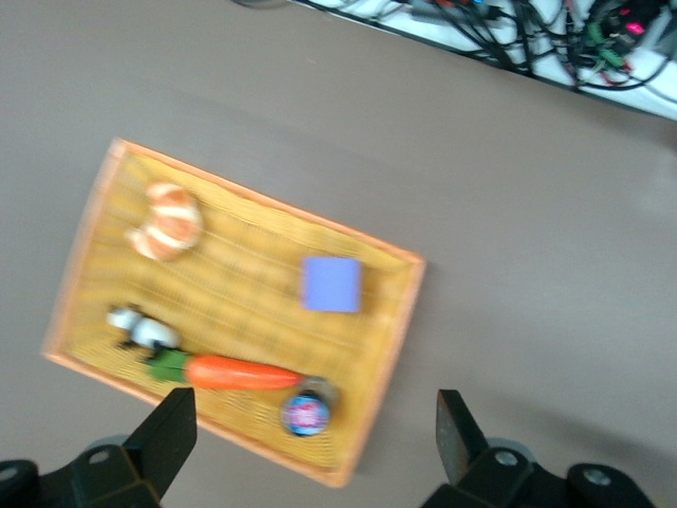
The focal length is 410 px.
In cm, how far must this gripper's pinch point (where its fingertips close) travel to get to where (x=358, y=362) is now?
35.9

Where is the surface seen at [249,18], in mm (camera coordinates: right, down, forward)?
(-124, -322, 546)

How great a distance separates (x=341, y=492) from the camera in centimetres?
53.4

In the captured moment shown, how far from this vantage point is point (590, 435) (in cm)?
51.0

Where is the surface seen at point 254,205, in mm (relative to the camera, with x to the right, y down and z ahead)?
(-106, -64, 496)

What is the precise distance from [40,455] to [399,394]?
50.6cm

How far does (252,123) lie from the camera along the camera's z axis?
1.785 feet

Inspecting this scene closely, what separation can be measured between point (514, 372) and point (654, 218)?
0.844 feet

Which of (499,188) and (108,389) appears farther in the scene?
(108,389)

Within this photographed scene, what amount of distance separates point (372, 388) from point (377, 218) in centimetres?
21.0

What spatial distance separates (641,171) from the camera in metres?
0.506

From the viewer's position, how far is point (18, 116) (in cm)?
56.9

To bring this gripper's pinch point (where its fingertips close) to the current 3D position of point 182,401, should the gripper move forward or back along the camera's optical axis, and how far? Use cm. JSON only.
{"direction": "back", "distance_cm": 2.7}

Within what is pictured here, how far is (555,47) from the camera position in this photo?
509mm

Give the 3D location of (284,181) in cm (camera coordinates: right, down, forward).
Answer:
(-7.6, -10.1, 54.0)

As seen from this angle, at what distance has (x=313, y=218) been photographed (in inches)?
18.50

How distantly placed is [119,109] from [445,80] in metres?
0.442

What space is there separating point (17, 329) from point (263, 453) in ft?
1.310

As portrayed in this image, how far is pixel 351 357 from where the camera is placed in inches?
20.58

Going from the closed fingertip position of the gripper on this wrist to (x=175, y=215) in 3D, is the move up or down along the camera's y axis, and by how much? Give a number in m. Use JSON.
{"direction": "up", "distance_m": 0.115}

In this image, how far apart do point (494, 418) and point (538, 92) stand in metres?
0.418

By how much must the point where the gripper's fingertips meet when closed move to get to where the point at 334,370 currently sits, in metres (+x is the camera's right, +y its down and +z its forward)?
(0.001, 0.082, 0.364)

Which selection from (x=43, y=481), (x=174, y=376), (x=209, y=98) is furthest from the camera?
(x=209, y=98)

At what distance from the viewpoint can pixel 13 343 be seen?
22.48 inches

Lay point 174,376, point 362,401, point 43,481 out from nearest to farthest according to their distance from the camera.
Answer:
point 43,481
point 362,401
point 174,376

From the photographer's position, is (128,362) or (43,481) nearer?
(43,481)
